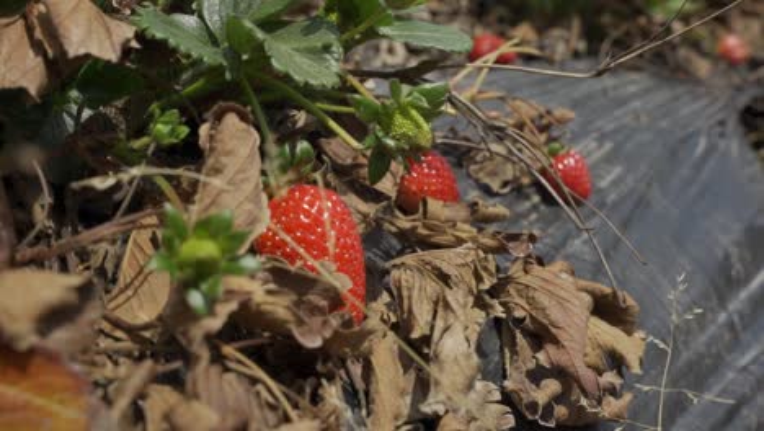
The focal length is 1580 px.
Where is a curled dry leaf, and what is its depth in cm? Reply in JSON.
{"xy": [444, 317], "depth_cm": 48.1}
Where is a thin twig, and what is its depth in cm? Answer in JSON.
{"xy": [85, 237], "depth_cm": 41.6}
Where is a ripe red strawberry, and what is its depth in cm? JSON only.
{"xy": [317, 235], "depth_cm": 46.8}
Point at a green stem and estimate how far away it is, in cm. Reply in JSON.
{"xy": [310, 108], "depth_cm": 50.7}
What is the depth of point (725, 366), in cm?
62.5
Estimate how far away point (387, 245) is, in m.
0.531
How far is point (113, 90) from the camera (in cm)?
47.8
